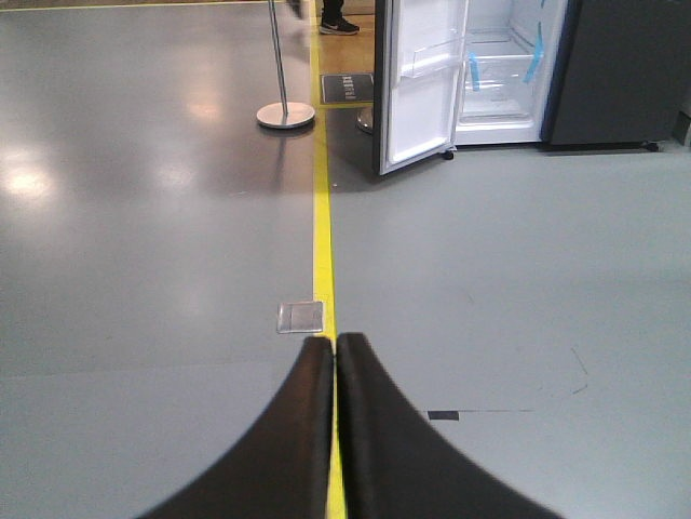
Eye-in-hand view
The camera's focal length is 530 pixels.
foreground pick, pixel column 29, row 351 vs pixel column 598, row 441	pixel column 598, row 441
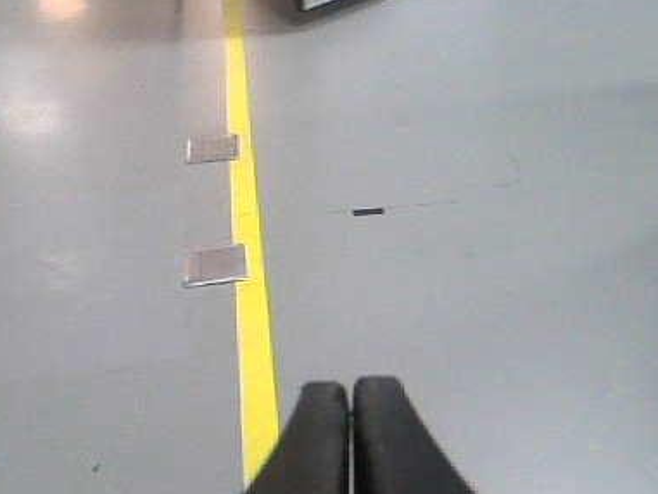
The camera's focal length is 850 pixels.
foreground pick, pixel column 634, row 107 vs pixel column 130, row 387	pixel column 130, row 387
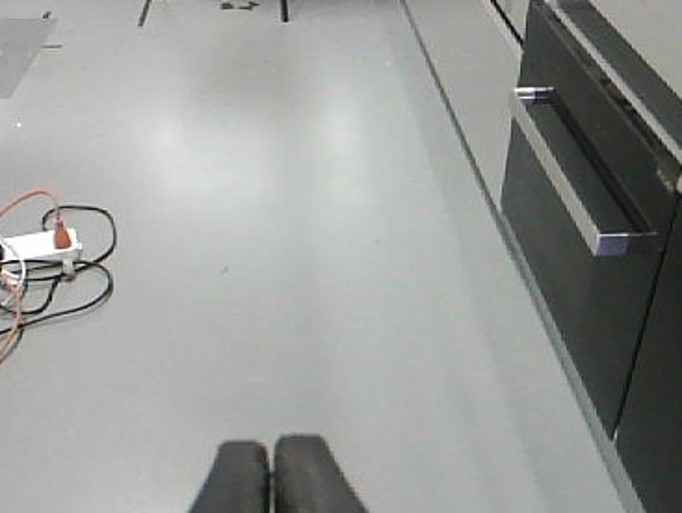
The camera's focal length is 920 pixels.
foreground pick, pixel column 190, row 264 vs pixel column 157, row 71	pixel column 190, row 264
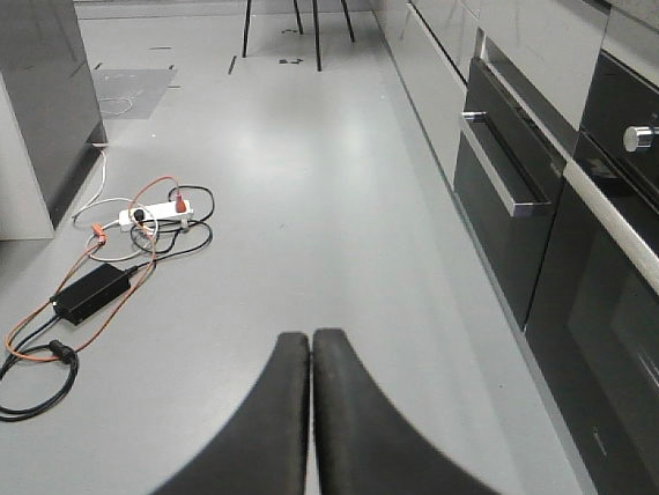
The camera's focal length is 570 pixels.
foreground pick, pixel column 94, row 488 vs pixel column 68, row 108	pixel column 94, row 488
